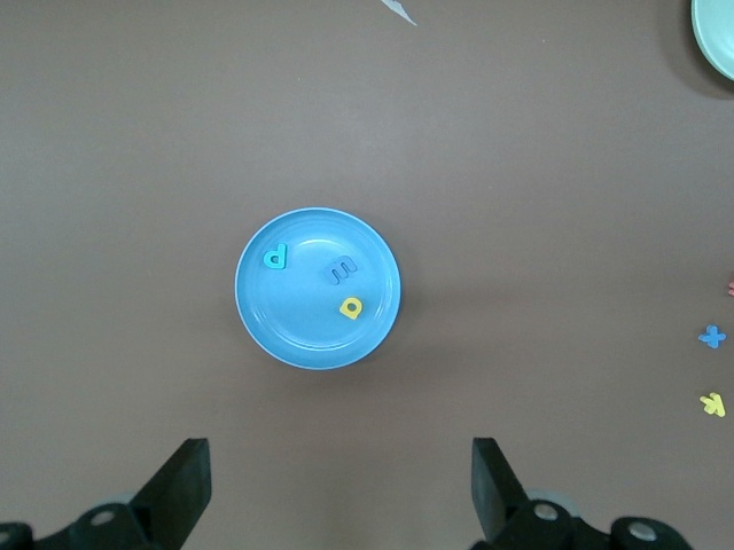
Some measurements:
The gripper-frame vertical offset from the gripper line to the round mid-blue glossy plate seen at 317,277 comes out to 31 mm up.
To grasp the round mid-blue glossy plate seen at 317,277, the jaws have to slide left.
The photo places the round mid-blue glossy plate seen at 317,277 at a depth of 549 mm.
